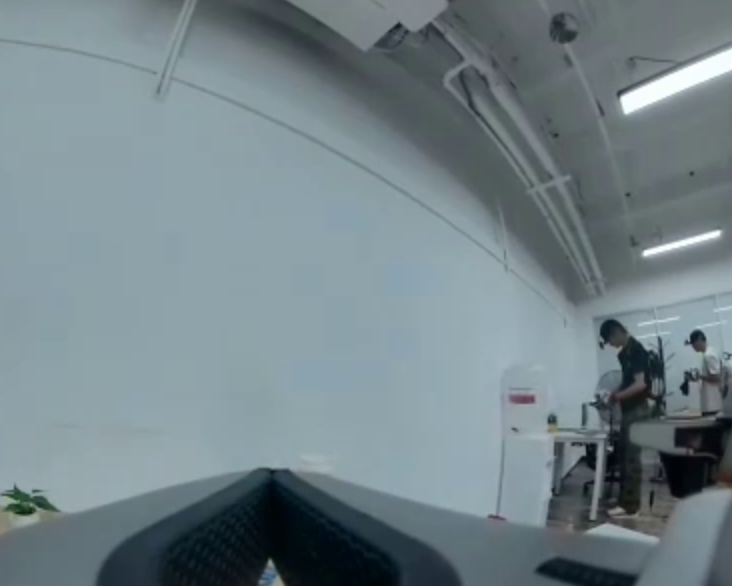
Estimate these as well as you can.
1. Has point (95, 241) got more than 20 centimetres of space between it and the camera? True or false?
true
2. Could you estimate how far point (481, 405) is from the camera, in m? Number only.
1.827
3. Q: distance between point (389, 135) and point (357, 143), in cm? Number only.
37.7
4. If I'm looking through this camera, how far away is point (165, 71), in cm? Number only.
79.6
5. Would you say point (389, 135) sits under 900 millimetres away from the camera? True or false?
false
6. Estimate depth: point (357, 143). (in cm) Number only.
149.3
